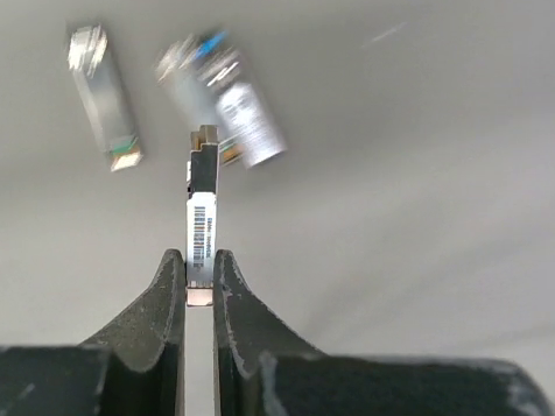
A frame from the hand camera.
- Please tell me how long the silver bar at (93, 70) is. Measure in mm. Answer in JSON.
- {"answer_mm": 59}
- What width must the gripper clear to close on the silver bar at (93, 70) in mm? Answer in JSON.
- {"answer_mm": 18}
- Camera-to-silver bar at (93, 70) range in mm? Answer in JSON.
- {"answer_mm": 186}
